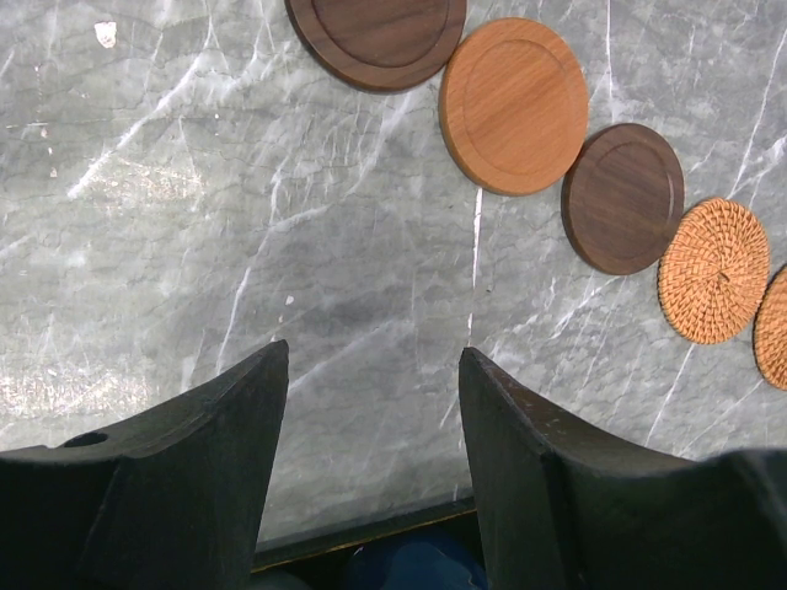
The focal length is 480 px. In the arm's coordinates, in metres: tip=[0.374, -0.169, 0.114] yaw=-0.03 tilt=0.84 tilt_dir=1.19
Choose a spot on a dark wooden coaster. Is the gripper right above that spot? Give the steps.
Dark wooden coaster: at (624, 183)
Where the gripper would land: (310, 313)
Offset right in the picture ≈ 0.185 m
Offset up in the picture ≈ 0.073 m
Picture right, in the arm's axes = (cos(yaw), sin(yaw)) = (cos(-0.03), sin(-0.03)) = (1.000, -0.030)
Picture up, in the arm's axes = (-sin(yaw), cos(yaw)) = (0.030, 1.000)
Move = offset right × picture right + offset up × picture up = 0.185 × (1.000, -0.030) + 0.073 × (0.030, 1.000) = (0.187, 0.067) m
New position = tip + move = (0.374, -0.169) + (0.187, 0.067) = (0.561, -0.102) m
Distance to move = √(0.187² + 0.067²) = 0.199 m
Lined up (within 0.02 m)? 0.199 ≥ 0.02, so no
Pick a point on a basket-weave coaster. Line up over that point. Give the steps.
Basket-weave coaster: at (715, 269)
Where the gripper would land: (310, 313)
Offset right in the picture ≈ 0.270 m
Offset up in the picture ≈ 0.021 m
Picture right, in the arm's axes = (cos(yaw), sin(yaw)) = (cos(-0.03), sin(-0.03)) = (1.000, -0.030)
Picture up, in the arm's axes = (-sin(yaw), cos(yaw)) = (0.030, 1.000)
Move = offset right × picture right + offset up × picture up = 0.270 × (1.000, -0.030) + 0.021 × (0.030, 1.000) = (0.271, 0.013) m
New position = tip + move = (0.374, -0.169) + (0.271, 0.013) = (0.645, -0.156) m
Distance to move = √(0.271² + 0.013²) = 0.271 m
Lined up to begin with (within 0.02 m)? 0.271 ≥ 0.02, so no
